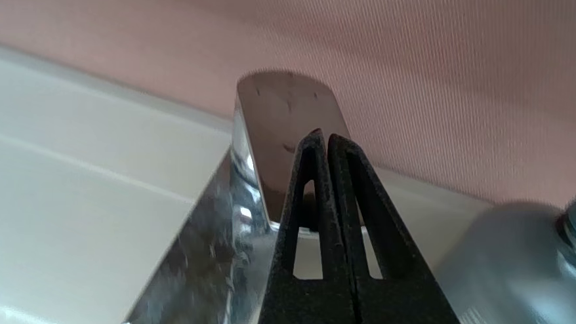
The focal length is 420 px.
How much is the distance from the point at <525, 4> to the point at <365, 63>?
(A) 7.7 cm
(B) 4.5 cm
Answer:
A
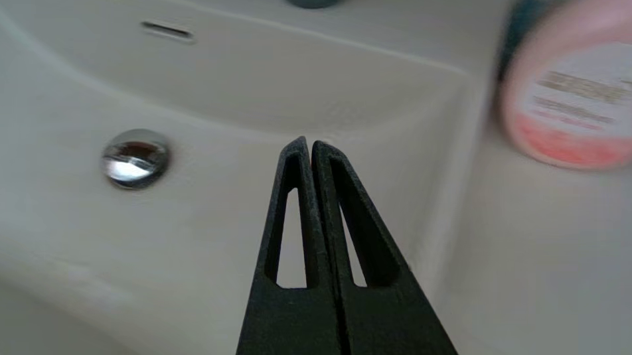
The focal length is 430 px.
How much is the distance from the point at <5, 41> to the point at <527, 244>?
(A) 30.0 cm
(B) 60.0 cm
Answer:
B
